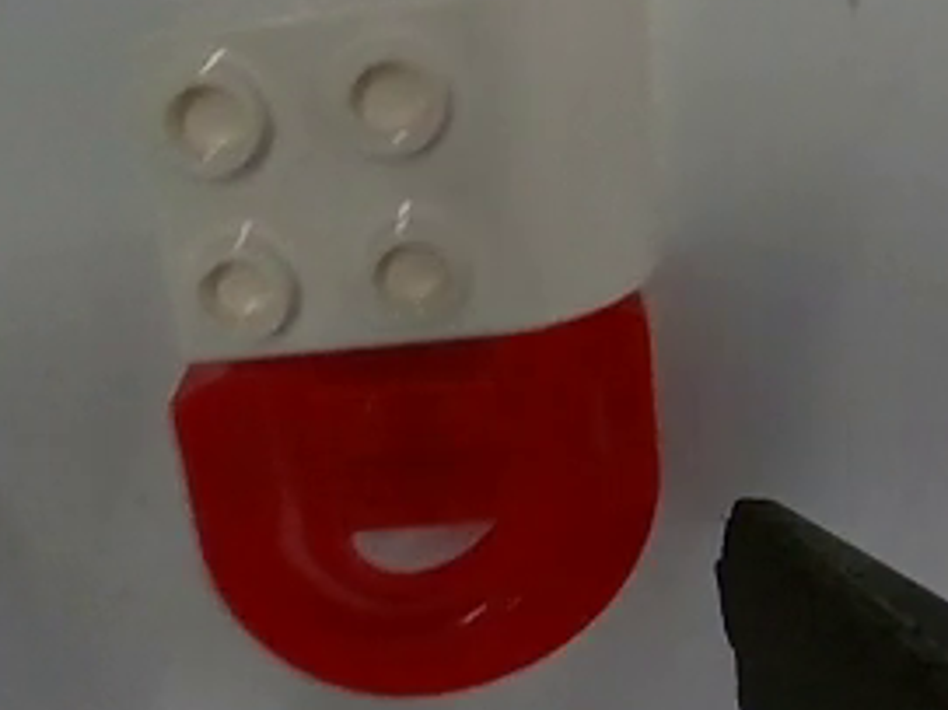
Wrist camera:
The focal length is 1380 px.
**In the robot's view, is the red rounded lego at x=421, y=501 wider than 3.6 cm? Reply YES or NO.**
YES

**In the image, should the white four-stud lego at x=393, y=155 move up or down to reach the red rounded lego at x=421, y=501?**
down

